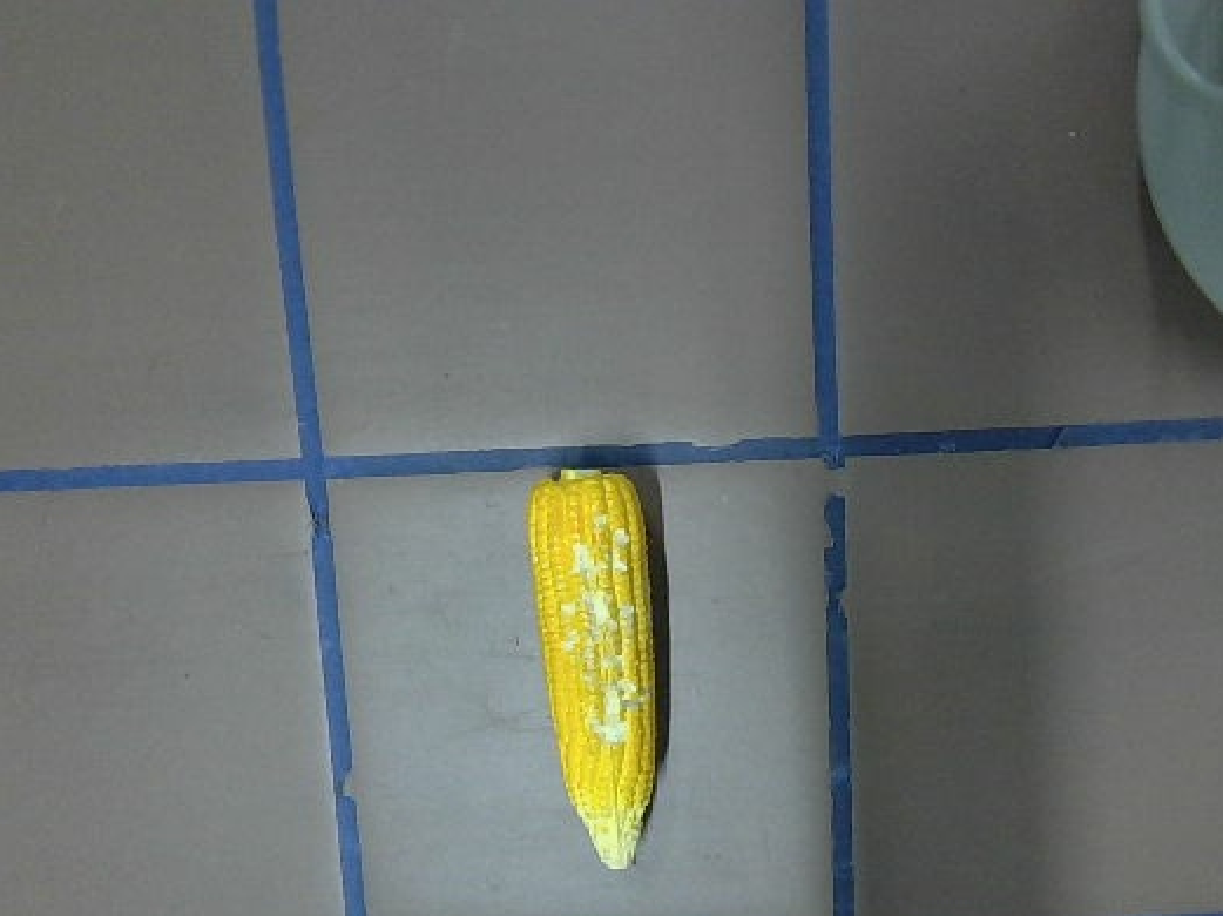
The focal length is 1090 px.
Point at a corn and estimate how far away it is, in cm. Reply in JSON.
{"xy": [588, 550], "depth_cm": 45.4}
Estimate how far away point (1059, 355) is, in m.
0.483
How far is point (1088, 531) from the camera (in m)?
0.495
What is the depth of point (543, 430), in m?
0.495
